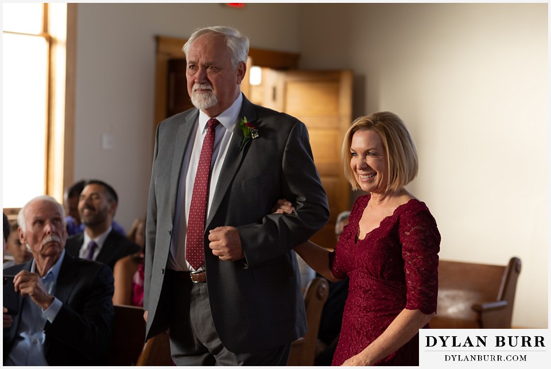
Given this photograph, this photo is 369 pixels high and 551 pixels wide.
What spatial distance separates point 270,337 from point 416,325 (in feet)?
1.91

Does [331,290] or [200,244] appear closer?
[200,244]

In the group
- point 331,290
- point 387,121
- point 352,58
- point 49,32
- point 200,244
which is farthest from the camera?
point 352,58

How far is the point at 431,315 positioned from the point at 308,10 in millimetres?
6967

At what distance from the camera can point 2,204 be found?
2594mm

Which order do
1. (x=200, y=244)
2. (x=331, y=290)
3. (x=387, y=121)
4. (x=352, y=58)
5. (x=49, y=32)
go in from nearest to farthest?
1. (x=387, y=121)
2. (x=200, y=244)
3. (x=331, y=290)
4. (x=49, y=32)
5. (x=352, y=58)

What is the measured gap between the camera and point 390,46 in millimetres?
7574

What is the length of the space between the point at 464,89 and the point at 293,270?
5098 mm

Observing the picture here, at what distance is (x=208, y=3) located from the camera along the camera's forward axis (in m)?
7.39

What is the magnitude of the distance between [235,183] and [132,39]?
5046 mm

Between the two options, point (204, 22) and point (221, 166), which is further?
point (204, 22)

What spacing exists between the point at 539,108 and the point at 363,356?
5.15m

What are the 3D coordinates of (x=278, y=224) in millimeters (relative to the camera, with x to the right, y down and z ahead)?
(8, 123, 2160)

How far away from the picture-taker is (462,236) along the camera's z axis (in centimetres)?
694

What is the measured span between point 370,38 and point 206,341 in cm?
603

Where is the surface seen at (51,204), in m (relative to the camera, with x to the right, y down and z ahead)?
(-0.95, 0.09, 2.96)

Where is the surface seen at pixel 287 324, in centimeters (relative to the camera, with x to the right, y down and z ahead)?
(4, 45, 226)

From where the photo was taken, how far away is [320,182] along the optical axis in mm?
2295

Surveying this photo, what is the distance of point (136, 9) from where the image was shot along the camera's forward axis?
689 cm

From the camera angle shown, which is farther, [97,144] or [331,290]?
[97,144]

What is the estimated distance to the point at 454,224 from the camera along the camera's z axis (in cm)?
700

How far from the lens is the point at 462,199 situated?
692cm

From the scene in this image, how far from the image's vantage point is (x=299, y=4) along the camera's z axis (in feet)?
27.4
